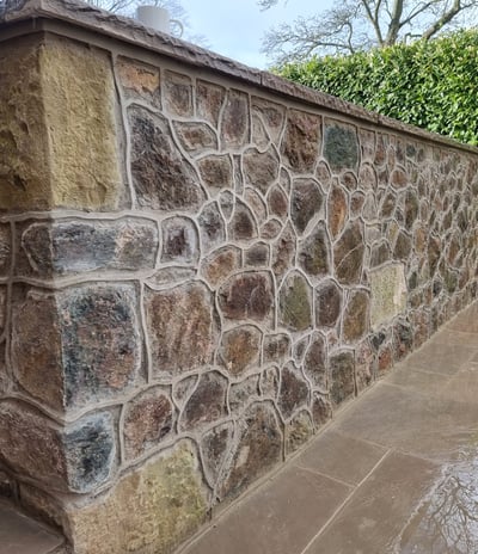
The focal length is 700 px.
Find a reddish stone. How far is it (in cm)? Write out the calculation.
Position in the image: (181, 327)
Opposite edges: (177, 374), (183, 284)
Apparent span = √((183 − 177)² + (374 − 284)²) = 90 px
Physical span ≈ 21.0 cm
Depth = focal length × physical span ÷ apparent span = 700 × 21.0 ÷ 90 = 163.3 cm
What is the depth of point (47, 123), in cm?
134.6
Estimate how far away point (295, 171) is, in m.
2.004
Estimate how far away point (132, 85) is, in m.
1.472
